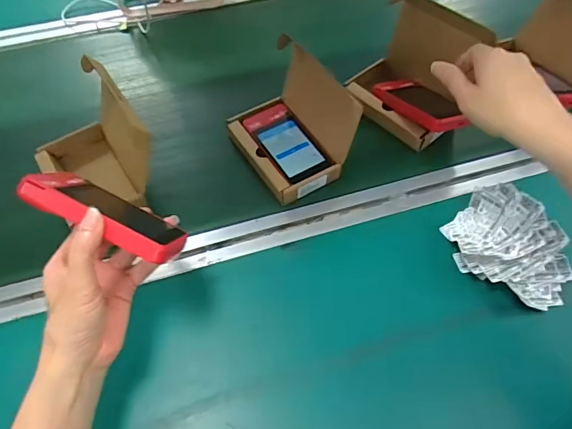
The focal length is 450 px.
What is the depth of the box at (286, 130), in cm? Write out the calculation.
Edge pixels: (282, 34), (285, 204)
Physical size: about 19.7 cm
Apparent size = sqrt((285 - 282)^2 + (204 - 34)^2) = 170 px
Distance = focal length * physical size / apparent size = 450 * 19.7 / 170 = 52.1 cm
